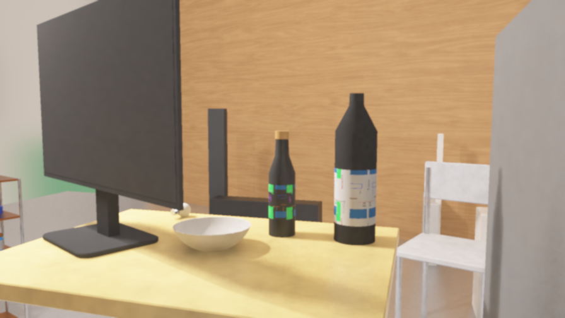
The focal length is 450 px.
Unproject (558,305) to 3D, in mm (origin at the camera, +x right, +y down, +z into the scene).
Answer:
(312, 166, 504)

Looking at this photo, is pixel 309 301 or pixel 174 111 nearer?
pixel 309 301

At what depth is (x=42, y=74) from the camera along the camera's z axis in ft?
3.634

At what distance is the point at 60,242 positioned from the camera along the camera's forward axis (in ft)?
2.943

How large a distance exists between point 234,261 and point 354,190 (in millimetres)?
279

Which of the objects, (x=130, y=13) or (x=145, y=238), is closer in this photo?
(x=130, y=13)

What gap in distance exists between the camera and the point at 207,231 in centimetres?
95.9

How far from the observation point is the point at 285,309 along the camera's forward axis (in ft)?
2.005

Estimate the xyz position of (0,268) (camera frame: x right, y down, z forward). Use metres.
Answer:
(-0.488, 0.190, 0.774)

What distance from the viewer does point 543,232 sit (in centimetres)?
57.2

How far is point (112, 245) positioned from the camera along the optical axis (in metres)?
0.876

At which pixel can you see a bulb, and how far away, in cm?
[183,212], 115.7 cm

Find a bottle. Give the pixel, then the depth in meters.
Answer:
(282, 190), 0.963 meters

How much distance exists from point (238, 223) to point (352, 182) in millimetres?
259

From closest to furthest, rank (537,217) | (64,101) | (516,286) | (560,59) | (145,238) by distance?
(560,59) < (537,217) < (516,286) < (145,238) < (64,101)

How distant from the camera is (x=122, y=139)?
0.845 m

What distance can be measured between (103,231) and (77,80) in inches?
13.04

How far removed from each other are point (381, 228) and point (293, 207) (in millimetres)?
228

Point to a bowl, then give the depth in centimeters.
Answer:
(212,228), 96.5 centimeters

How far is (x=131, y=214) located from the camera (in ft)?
3.926

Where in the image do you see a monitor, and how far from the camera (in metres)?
[113, 114], 0.864 metres
